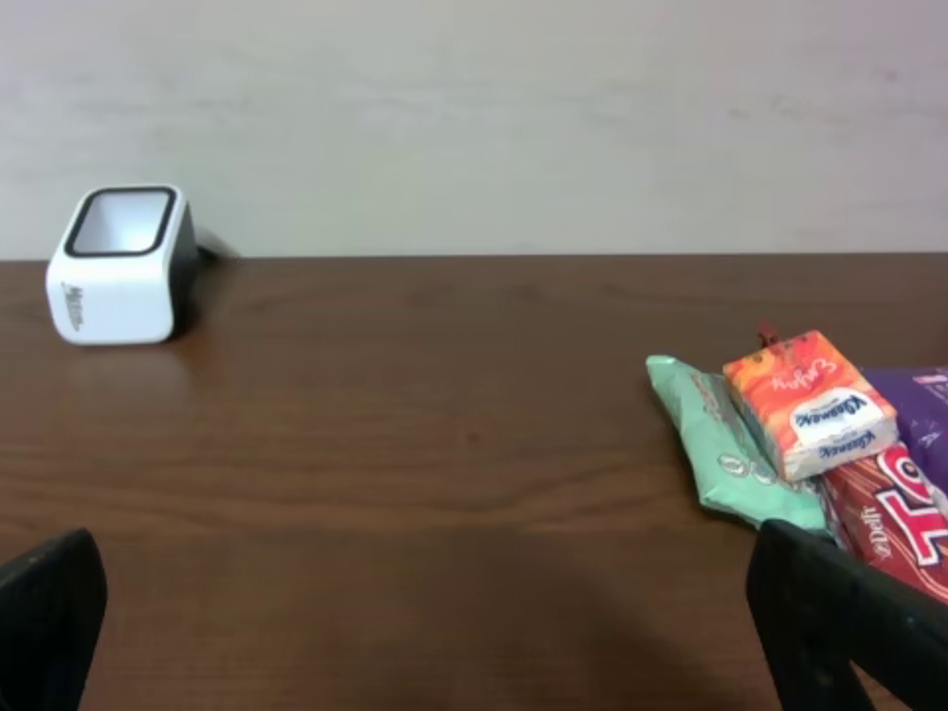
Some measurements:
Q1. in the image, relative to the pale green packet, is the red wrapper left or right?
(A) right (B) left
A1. A

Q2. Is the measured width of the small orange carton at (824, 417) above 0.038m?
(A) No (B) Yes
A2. B

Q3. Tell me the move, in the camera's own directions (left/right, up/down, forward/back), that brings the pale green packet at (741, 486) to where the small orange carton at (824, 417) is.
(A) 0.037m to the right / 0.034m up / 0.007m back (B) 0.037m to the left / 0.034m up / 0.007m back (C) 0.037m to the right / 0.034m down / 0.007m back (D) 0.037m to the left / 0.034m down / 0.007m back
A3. A

